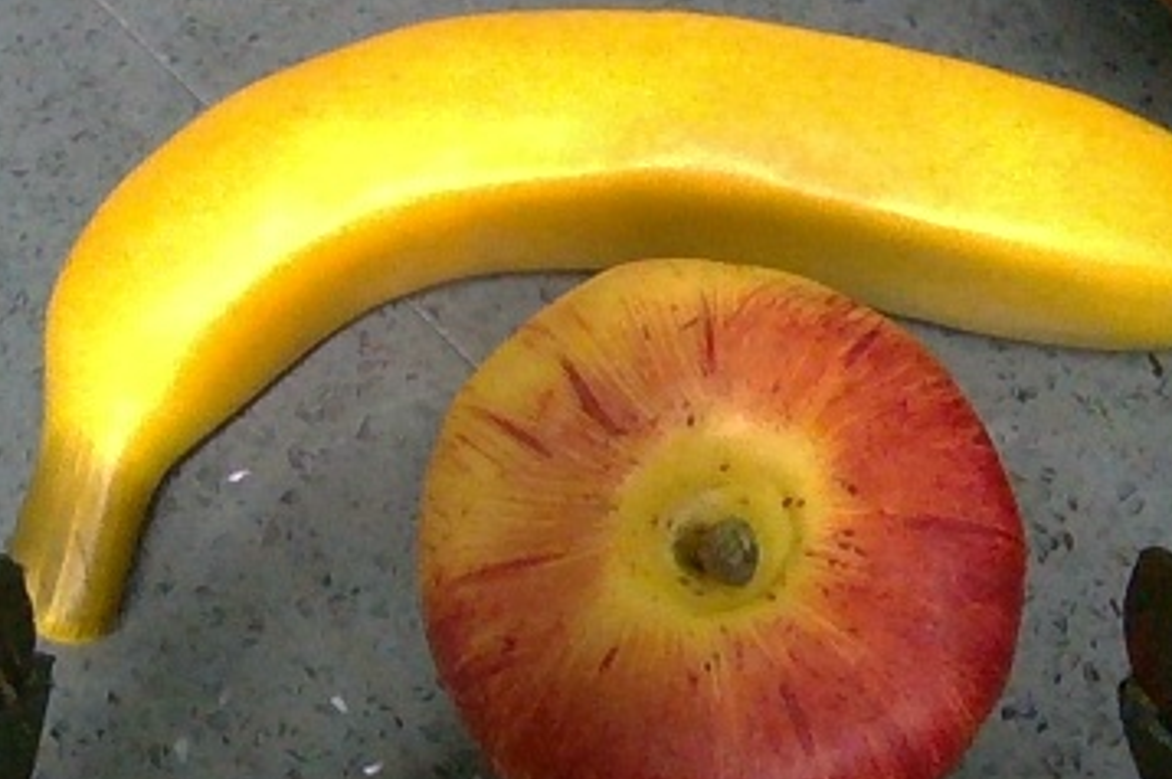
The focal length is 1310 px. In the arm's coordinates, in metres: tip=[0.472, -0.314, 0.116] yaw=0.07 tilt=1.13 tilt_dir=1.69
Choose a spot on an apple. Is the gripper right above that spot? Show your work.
Apple: at (725, 561)
Spot straight below the gripper: (549, 700)
Offset right in the image ≈ 0.018 m
Offset up in the image ≈ 0.012 m
Image right, in the arm's axes = (cos(yaw), sin(yaw)) = (cos(0.07), sin(0.07)) = (0.998, 0.070)
Image up, in the arm's axes = (-sin(yaw), cos(yaw)) = (-0.070, 0.998)
Move = offset right × image right + offset up × image up = 0.018 × (0.998, 0.070) + 0.012 × (-0.070, 0.998) = (0.017, 0.013) m
Goal = tip + move = (0.472, -0.314) + (0.017, 0.013) = (0.489, -0.301) m
Length of the move = √(0.017² + 0.013²) = 0.021 m
Lined up (within 0.02 m)? 0.021 ≥ 0.02, so no
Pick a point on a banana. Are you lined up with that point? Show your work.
Banana: at (666, 162)
Spot straight below the gripper: (549, 700)
Offset right in the image ≈ 0.019 m
Offset up in the image ≈ 0.081 m
Image right, in the arm's axes = (cos(yaw), sin(yaw)) = (cos(0.07), sin(0.07)) = (0.998, 0.070)
Image up, in the arm's axes = (-sin(yaw), cos(yaw)) = (-0.070, 0.998)
Move = offset right × image right + offset up × image up = 0.019 × (0.998, 0.070) + 0.081 × (-0.070, 0.998) = (0.013, 0.082) m
Goal = tip + move = (0.472, -0.314) + (0.013, 0.082) = (0.485, -0.232) m
Length of the move = √(0.013² + 0.082²) = 0.083 m
Lined up (within 0.02 m)? 0.083 ≥ 0.02, so no
